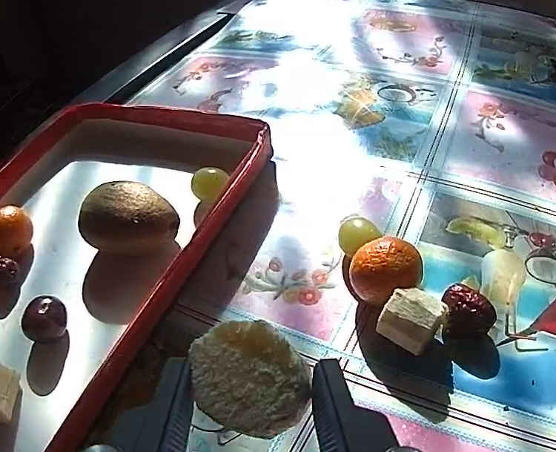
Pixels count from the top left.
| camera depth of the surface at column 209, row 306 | 24.3 cm. |
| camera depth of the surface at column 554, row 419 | 17.0 cm. |
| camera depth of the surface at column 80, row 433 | 18.0 cm. |
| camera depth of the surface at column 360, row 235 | 24.4 cm. |
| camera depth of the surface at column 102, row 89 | 45.4 cm. |
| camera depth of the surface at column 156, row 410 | 9.2 cm. |
